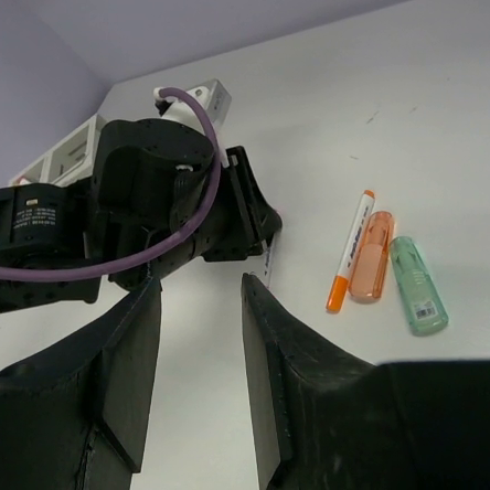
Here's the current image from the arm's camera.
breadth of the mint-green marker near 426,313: 1 inch
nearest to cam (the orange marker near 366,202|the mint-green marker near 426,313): the mint-green marker
